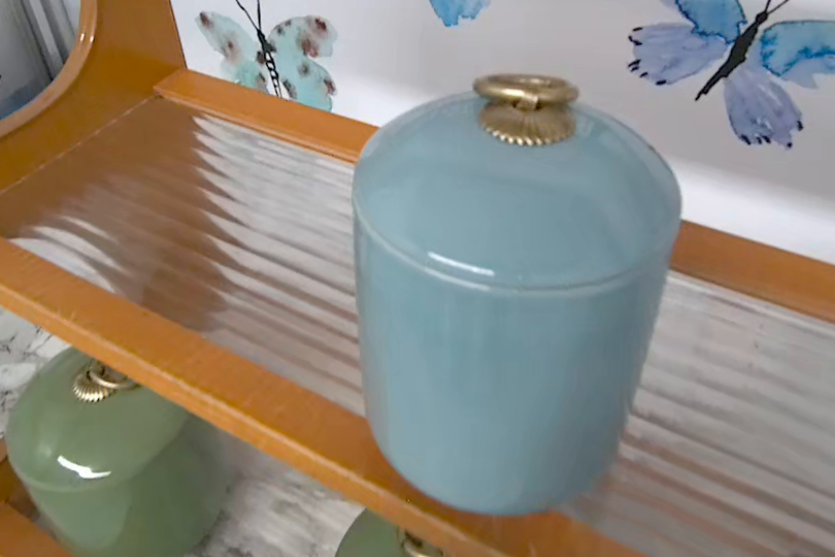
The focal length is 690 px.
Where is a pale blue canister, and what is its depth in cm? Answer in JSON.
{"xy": [518, 203], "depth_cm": 13.8}
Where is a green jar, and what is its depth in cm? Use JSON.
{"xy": [119, 465], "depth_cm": 26.1}
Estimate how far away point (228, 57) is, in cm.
60.7
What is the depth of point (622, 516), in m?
0.178
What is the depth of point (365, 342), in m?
0.164
